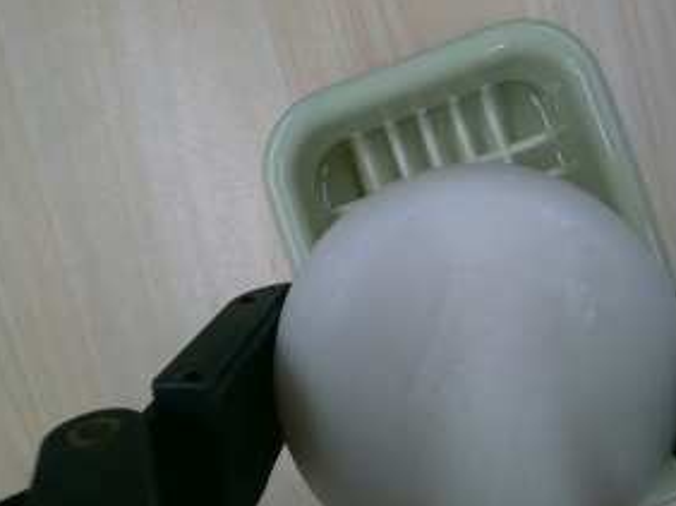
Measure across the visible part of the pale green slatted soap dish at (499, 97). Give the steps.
True span ≈ 8.3 cm
Edges: (269, 144), (629, 146)
Apparent span = √((629 − 269)² + (146 − 144)²) = 360 px
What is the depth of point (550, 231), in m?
0.070
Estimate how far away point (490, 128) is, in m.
0.137
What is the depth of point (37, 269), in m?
0.161
